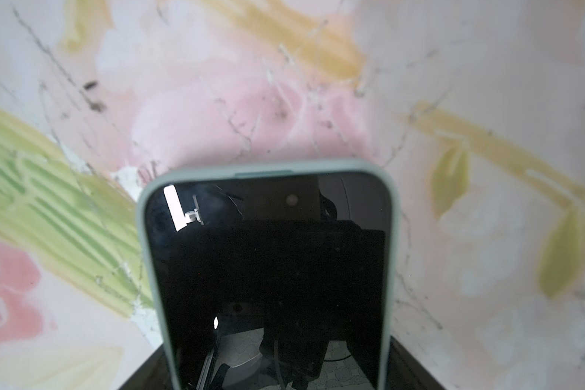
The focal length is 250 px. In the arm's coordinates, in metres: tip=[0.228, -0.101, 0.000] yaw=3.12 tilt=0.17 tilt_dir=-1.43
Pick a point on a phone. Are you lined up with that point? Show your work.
Phone: at (267, 243)
Going straight down, the gripper lands at: (279, 350)
Offset right in the picture ≈ -0.004 m
Offset up in the picture ≈ 0.043 m
Picture right, in the arm's axes = (cos(yaw), sin(yaw)) = (cos(3.12), sin(3.12)) = (-1.000, 0.022)
Picture up, in the arm's axes = (-sin(yaw), cos(yaw)) = (-0.022, -1.000)
Move = offset right × picture right + offset up × picture up = -0.004 × (-1.000, 0.022) + 0.043 × (-0.022, -1.000) = (0.003, -0.043) m
Goal = tip + move = (0.228, -0.101) + (0.003, -0.043) = (0.231, -0.144) m
Length of the move = √(0.003² + (-0.043)²) = 0.043 m
Lined up (within 0.02 m)? 0.043 ≥ 0.02, so no
